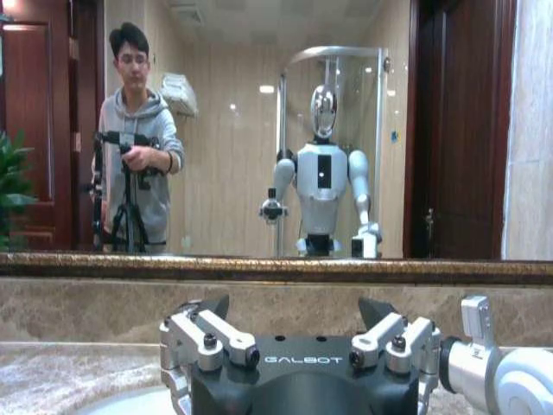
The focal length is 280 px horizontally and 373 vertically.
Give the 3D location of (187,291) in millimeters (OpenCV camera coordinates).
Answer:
(-136, 87, 408)

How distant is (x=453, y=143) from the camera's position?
0.830 metres

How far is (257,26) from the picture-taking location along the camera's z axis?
88.94 inches

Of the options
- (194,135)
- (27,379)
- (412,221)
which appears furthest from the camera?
(194,135)

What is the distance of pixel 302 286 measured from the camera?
0.418m

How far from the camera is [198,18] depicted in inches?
86.05

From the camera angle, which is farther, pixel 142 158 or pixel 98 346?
pixel 142 158

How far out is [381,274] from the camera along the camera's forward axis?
426 mm

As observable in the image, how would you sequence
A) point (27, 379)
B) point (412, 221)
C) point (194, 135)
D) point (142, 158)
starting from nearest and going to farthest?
1. point (27, 379)
2. point (142, 158)
3. point (412, 221)
4. point (194, 135)

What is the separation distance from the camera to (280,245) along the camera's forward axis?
1.325 m

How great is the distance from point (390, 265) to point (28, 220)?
182.6cm

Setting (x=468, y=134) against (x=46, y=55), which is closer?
(x=468, y=134)

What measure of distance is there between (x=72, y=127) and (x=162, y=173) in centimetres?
113.7

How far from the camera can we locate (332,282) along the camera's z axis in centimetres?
42.5

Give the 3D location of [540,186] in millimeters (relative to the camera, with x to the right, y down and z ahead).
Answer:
(515, -38, 560)

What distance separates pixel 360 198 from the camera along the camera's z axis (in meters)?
0.792

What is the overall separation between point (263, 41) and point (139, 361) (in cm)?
227.6

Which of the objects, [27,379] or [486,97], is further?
[486,97]

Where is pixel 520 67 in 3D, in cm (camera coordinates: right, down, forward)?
(50.7, -22.8, 59.6)

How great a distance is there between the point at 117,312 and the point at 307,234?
1.641ft

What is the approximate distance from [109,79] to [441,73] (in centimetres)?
163.7

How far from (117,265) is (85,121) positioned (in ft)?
4.912

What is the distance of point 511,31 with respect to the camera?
0.614 metres
